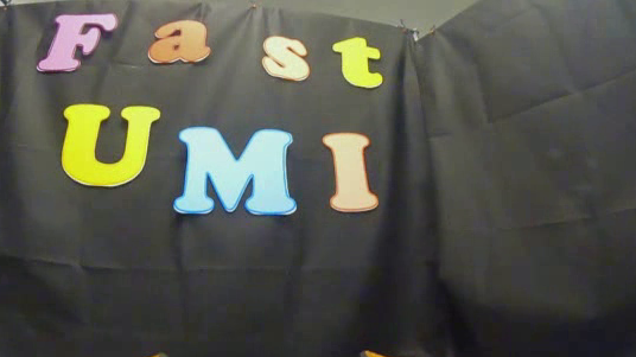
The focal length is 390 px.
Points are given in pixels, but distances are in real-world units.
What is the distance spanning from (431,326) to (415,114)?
0.851 meters

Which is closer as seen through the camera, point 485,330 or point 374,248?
point 485,330

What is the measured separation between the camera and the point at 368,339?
3.539 ft

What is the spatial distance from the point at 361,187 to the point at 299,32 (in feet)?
2.565

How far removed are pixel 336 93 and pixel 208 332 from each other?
1013mm

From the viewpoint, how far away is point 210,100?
1.238 meters

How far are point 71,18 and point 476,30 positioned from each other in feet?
5.216

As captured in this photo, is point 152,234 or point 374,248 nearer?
point 152,234

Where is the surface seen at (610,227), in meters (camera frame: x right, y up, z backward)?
(0.711, -0.120, -0.735)

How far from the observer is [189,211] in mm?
1068

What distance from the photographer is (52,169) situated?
994 millimetres

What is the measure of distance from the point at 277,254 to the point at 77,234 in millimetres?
590

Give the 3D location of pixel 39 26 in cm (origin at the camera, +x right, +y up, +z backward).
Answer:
(-107.6, 72.0, -114.1)

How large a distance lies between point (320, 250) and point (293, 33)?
98.3 centimetres

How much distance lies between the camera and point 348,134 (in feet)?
4.327

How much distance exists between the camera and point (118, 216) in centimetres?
100.7

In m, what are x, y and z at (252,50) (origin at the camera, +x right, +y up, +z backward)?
(-0.236, 0.553, -1.370)

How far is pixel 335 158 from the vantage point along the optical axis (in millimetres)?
1268

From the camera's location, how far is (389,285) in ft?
3.800

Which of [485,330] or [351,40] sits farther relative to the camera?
[351,40]

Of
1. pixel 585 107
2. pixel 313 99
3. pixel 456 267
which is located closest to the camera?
pixel 585 107

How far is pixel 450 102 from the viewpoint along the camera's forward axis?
132.1cm

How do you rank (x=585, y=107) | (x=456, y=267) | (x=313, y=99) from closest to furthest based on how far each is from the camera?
(x=585, y=107)
(x=456, y=267)
(x=313, y=99)
